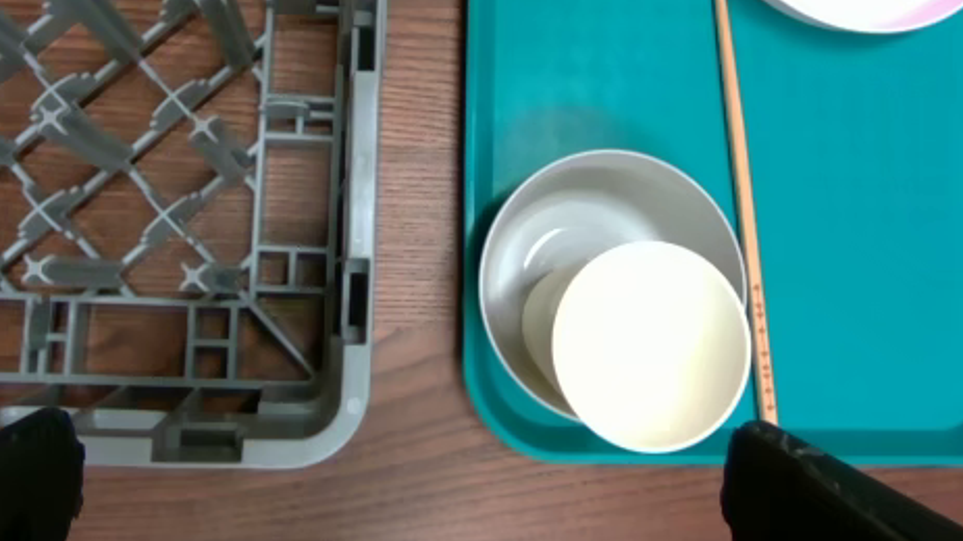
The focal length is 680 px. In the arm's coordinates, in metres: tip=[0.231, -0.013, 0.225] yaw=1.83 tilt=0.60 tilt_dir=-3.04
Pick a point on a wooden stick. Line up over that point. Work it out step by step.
Wooden stick: pixel (766, 396)
Where the gripper would land: (359, 360)
Offset right in the picture ≈ 0.207 m
Offset up in the picture ≈ -0.027 m
Picture right, in the arm's axes = (cos(yaw), sin(yaw)) = (cos(1.83), sin(1.83)) = (-0.256, 0.967)
Picture up, in the arm's axes = (-sin(yaw), cos(yaw)) = (-0.967, -0.256)
Move = offset right × picture right + offset up × picture up = 0.207 × (-0.256, 0.967) + (-0.027) × (-0.967, -0.256) = (-0.027, 0.207) m
New position = tip + move = (0.231, -0.013) + (-0.027, 0.207) = (0.204, 0.194) m
Distance to move = √((-0.027)² + 0.207²) = 0.209 m
Lined up to begin with (within 0.02 m)? 0.209 ≥ 0.02, so no
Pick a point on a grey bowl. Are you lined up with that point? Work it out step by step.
Grey bowl: pixel (608, 198)
Where the gripper would land: (359, 360)
Offset right in the picture ≈ 0.122 m
Offset up in the picture ≈ 0.069 m
Picture right, in the arm's axes = (cos(yaw), sin(yaw)) = (cos(1.83), sin(1.83)) = (-0.256, 0.967)
Picture up, in the arm's axes = (-sin(yaw), cos(yaw)) = (-0.967, -0.256)
Move = offset right × picture right + offset up × picture up = 0.122 × (-0.256, 0.967) + 0.069 × (-0.967, -0.256) = (-0.098, 0.100) m
New position = tip + move = (0.231, -0.013) + (-0.098, 0.100) = (0.133, 0.087) m
Distance to move = √((-0.098)² + 0.100²) = 0.140 m
Lined up (within 0.02 m)? 0.140 ≥ 0.02, so no
